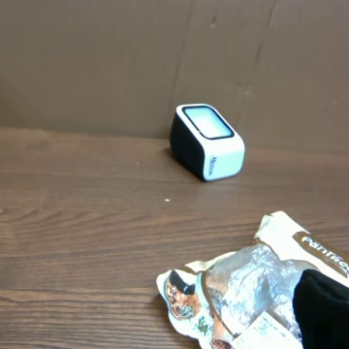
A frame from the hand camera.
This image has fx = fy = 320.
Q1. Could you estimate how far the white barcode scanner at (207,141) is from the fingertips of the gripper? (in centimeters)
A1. About 42.7 centimeters.

